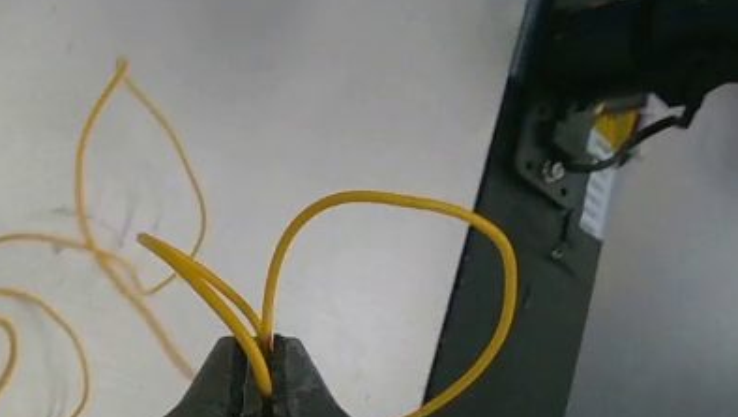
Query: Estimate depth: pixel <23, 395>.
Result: approximately 0.315 meters
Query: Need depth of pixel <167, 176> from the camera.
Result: approximately 0.367 meters
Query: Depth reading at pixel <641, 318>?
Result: approximately 0.633 meters
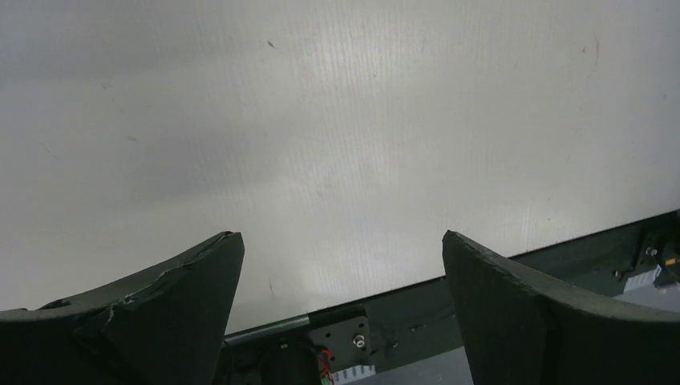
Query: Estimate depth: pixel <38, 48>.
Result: approximately 0.242 meters
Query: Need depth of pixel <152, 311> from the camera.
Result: approximately 0.079 meters
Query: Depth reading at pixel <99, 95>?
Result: approximately 0.261 meters
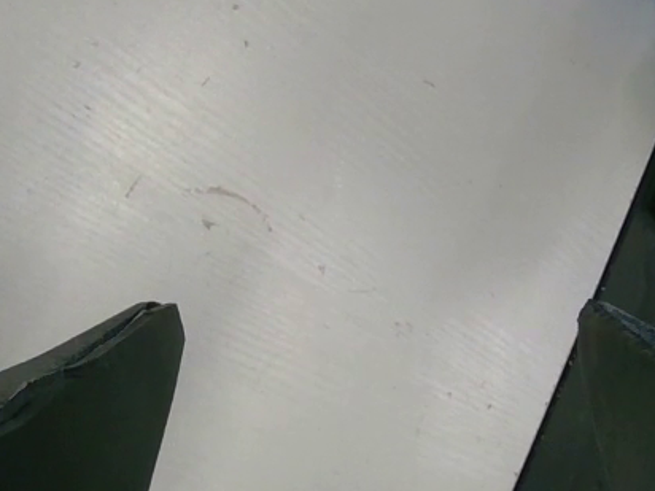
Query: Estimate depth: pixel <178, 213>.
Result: approximately 0.313 meters
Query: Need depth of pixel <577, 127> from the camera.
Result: approximately 0.412 meters
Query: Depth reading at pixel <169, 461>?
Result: approximately 0.314 meters
